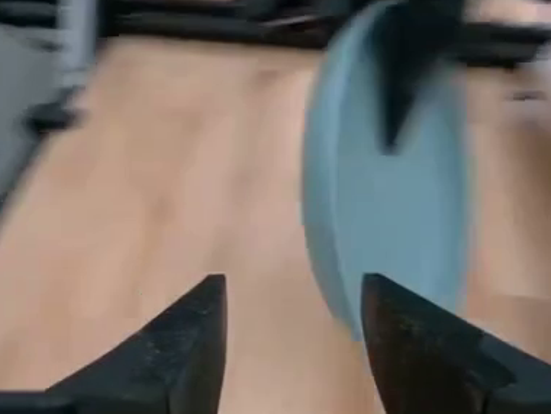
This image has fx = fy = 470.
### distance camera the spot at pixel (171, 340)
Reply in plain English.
The spot at pixel (171, 340) has a depth from the camera of 7.0 cm.

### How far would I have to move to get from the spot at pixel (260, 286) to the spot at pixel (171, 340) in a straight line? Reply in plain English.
The segment joining the spot at pixel (260, 286) and the spot at pixel (171, 340) has a length of 32.1 cm.

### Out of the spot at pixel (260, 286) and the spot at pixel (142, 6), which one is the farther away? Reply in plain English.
From the camera's viewpoint, the farther of the spot at pixel (260, 286) and the spot at pixel (142, 6) is the spot at pixel (142, 6).

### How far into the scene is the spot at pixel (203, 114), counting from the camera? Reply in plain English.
Relative to the camera, the spot at pixel (203, 114) sits at a depth of 51.6 cm.

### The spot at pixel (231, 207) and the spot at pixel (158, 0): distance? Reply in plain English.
The segment joining the spot at pixel (231, 207) and the spot at pixel (158, 0) has a length of 35.0 cm.

